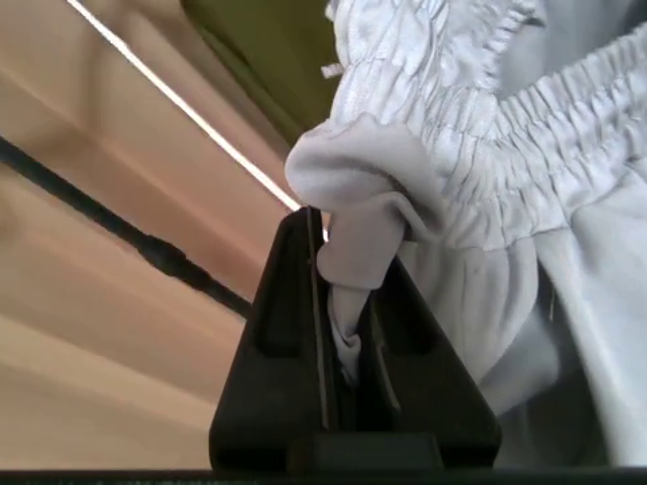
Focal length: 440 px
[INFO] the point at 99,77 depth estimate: 524 millimetres.
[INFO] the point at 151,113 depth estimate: 581 millimetres.
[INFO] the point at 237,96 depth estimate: 632 millimetres.
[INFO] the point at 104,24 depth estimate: 490 millimetres.
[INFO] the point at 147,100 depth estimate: 566 millimetres.
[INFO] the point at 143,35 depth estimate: 514 millimetres.
